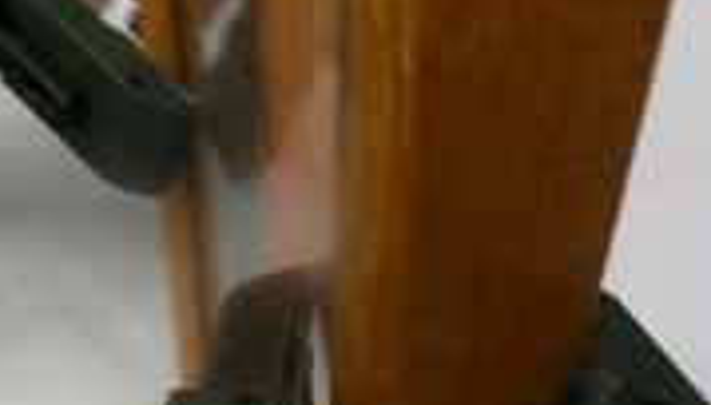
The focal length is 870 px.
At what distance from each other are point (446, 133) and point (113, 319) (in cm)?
21.2

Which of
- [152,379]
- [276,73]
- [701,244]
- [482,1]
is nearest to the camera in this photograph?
[482,1]

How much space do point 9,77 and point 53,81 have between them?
1.1 centimetres

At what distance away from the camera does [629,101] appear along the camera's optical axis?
0.215ft

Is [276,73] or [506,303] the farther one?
[276,73]

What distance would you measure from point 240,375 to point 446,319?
0.020 m

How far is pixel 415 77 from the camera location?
62 millimetres

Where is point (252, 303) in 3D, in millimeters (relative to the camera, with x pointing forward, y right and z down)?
(91, -11, 11)

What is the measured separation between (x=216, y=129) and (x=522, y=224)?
0.289 feet

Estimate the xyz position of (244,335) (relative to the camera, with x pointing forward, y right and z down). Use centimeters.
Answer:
(8.4, -1.1, 1.3)

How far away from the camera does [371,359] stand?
0.073 meters

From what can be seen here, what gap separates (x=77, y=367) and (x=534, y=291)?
19.9cm

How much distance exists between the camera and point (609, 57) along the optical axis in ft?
0.209

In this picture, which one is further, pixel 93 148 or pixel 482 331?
pixel 93 148

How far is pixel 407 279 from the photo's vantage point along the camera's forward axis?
0.069 m

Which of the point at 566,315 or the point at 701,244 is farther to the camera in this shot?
the point at 701,244

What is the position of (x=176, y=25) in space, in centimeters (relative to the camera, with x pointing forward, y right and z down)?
(16.5, -3.4, -3.3)

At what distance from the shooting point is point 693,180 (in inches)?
11.67

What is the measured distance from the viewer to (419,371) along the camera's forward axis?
0.239 feet

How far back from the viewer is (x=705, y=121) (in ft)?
1.057

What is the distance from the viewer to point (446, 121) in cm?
6.3

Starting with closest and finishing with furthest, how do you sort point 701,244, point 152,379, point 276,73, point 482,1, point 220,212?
point 482,1, point 276,73, point 220,212, point 152,379, point 701,244
